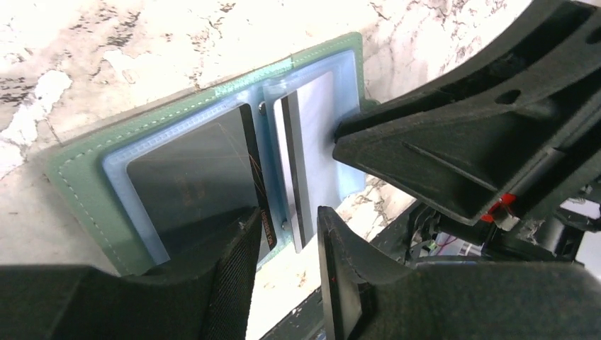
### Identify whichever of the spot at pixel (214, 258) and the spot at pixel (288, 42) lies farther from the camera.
spot at pixel (288, 42)

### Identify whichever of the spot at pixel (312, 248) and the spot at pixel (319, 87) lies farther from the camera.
spot at pixel (312, 248)

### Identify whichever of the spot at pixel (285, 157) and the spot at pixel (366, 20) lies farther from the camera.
spot at pixel (366, 20)

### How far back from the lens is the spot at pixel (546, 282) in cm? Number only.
3.3

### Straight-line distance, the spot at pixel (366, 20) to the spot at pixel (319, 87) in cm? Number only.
6.1

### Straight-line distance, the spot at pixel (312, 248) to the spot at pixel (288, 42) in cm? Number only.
13.5

